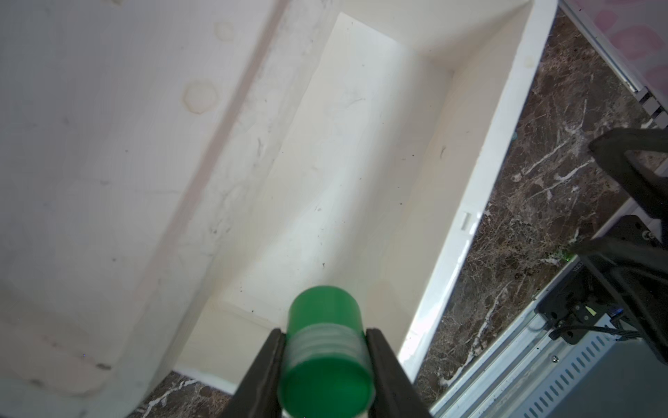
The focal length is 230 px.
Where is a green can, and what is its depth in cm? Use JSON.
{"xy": [325, 388], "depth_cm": 6.9}
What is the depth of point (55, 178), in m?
0.10
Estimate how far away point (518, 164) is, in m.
0.36
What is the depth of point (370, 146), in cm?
19.3
